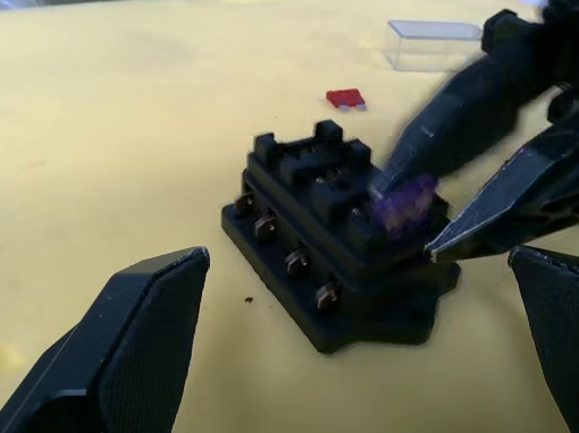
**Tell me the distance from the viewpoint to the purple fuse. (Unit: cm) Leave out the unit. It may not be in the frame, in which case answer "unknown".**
11

